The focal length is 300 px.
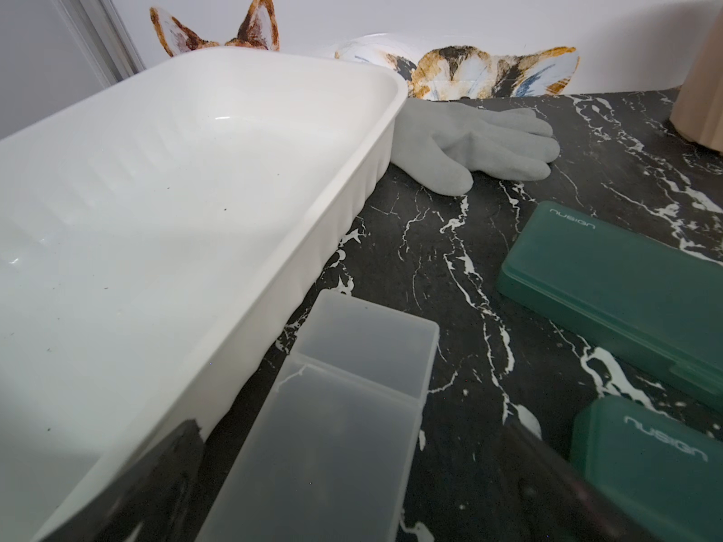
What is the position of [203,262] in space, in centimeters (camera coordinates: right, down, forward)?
(-11.9, -0.6, 22.3)

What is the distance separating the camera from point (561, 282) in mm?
173

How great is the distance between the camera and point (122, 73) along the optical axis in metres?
0.36

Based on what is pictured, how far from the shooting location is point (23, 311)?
0.20m

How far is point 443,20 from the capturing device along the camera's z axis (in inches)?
13.60

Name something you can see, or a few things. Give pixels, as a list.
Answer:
- clear case [351, 413]

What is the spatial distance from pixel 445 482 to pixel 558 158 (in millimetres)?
278

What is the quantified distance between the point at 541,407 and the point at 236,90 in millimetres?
370

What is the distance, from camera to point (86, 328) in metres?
0.19

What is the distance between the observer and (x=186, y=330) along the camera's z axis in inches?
7.48

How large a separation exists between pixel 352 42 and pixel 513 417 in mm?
395

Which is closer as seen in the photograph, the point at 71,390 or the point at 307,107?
the point at 71,390

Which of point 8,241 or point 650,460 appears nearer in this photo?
point 650,460

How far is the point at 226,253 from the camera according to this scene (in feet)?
0.75

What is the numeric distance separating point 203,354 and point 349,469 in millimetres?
85

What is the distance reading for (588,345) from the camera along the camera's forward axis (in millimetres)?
178

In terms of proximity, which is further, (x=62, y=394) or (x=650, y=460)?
(x=62, y=394)

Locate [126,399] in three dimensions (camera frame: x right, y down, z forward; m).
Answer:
(-0.132, 0.067, 0.167)
